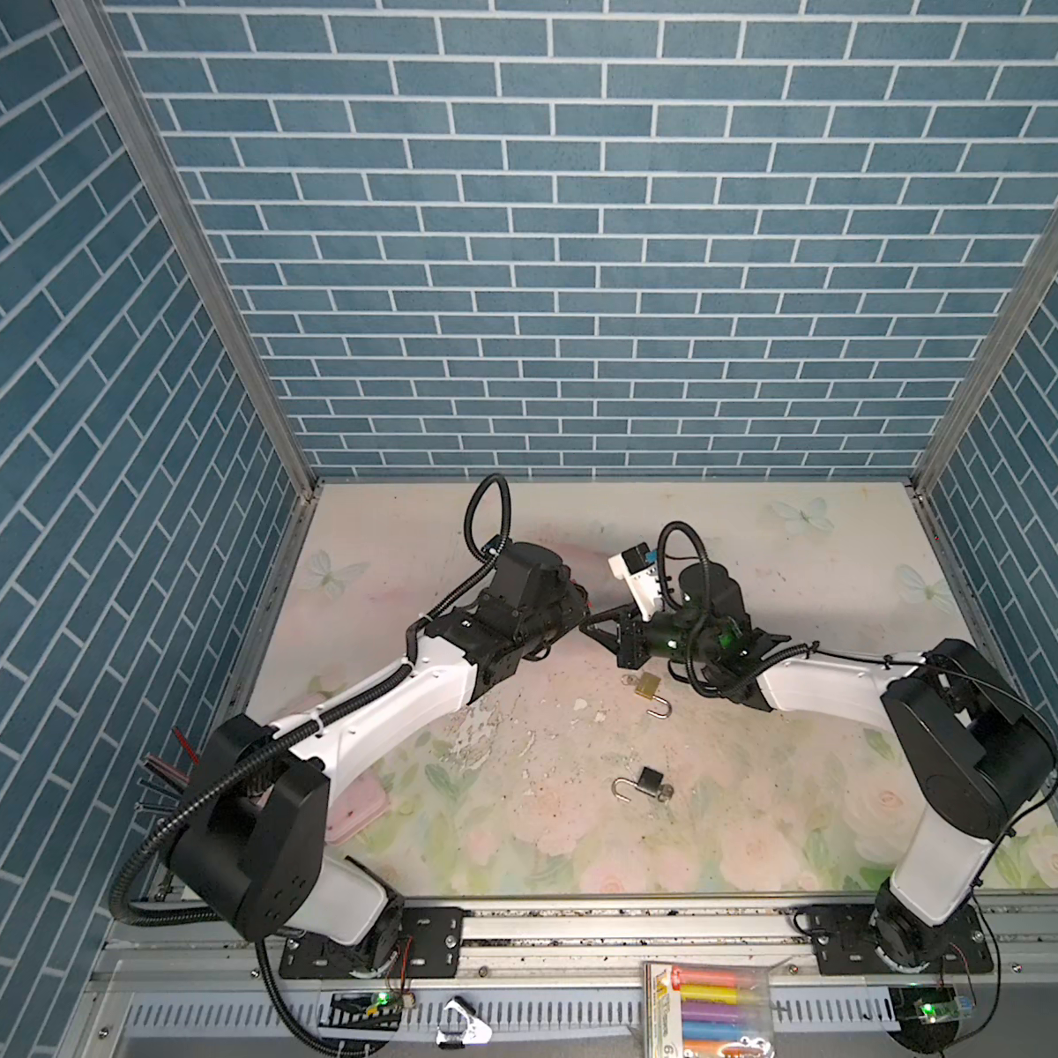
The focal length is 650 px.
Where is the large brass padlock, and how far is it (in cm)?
(647, 685), 96.1 cm
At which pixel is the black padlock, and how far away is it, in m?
(652, 782), 0.868 m
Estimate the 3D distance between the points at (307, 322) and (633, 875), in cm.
92.6
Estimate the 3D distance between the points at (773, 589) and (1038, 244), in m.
0.624
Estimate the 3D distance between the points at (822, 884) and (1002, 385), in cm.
81.9
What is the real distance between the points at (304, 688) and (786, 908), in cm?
72.2
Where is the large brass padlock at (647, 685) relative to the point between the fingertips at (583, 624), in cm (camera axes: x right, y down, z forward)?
9.4, 10.2, 9.1
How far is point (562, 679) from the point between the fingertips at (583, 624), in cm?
14.7
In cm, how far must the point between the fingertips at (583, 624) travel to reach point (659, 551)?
16.3
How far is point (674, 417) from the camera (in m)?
1.162
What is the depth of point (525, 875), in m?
0.805
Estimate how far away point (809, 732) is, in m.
0.924
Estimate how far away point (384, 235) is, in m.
0.915
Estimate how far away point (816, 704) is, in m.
0.632
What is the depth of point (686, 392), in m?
1.124
